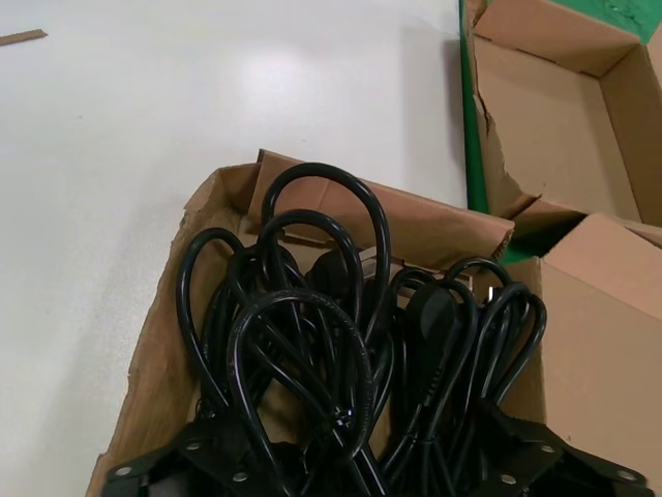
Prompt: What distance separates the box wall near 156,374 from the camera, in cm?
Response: 20.0 cm

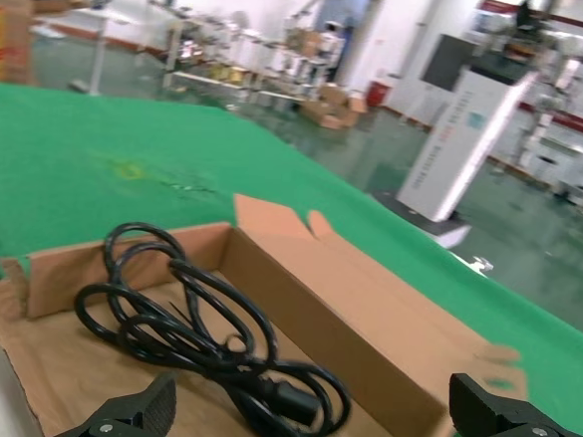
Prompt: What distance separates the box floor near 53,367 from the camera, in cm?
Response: 23.7 cm

